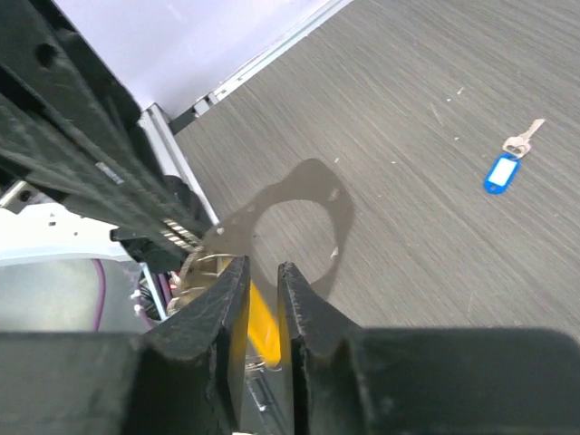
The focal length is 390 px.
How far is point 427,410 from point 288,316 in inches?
2.53

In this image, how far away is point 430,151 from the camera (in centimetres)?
45.9

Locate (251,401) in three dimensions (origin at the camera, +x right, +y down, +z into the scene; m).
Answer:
(-0.041, 0.195, 0.408)

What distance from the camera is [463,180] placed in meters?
0.433

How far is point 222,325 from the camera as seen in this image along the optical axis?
3.42 inches

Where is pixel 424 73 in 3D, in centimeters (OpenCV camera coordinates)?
(17.0, -18.1, 50.4)

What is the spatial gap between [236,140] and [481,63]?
32.7cm

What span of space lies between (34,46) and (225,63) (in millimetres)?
591

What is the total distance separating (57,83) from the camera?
125 mm

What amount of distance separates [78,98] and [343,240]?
35.4 cm

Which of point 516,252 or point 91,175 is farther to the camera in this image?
point 516,252

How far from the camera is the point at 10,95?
0.408 feet

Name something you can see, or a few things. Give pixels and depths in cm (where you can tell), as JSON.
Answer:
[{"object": "blue key", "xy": [504, 173], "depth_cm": 41.8}, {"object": "yellow key", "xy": [262, 324]}]

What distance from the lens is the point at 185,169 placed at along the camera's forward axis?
0.575 m

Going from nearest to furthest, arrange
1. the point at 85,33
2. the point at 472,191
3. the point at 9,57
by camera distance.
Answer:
the point at 9,57 → the point at 472,191 → the point at 85,33

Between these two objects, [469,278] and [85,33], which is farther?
[85,33]

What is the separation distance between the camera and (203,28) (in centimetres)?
60.7

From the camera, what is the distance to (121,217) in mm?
139
